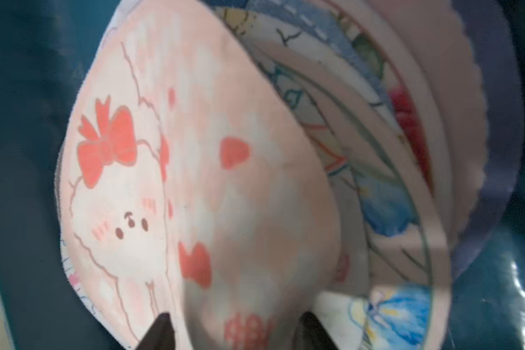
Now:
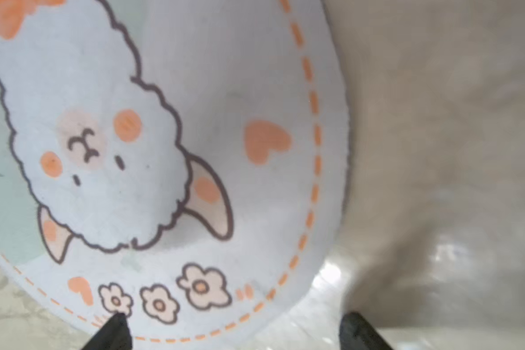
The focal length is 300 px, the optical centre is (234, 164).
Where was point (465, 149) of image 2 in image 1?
out of view
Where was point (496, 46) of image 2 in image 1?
out of view
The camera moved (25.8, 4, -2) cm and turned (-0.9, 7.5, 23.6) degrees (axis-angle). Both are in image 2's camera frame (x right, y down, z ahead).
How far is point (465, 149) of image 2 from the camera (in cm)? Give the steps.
In image 1: out of view, so can't triangulate
Depth by eye ≈ 7.6 cm
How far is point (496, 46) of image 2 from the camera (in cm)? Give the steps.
In image 1: out of view, so can't triangulate
Depth by eye ≈ 6.8 cm
